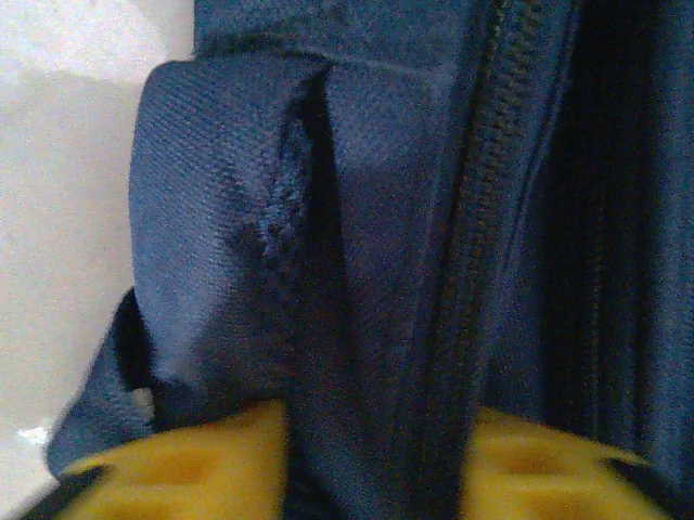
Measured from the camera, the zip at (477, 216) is seven centimetres away.
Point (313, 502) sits nine centimetres from the camera.
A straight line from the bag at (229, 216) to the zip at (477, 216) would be four centimetres long.
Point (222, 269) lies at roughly eight centimetres from the camera.
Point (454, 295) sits eight centimetres from the camera.
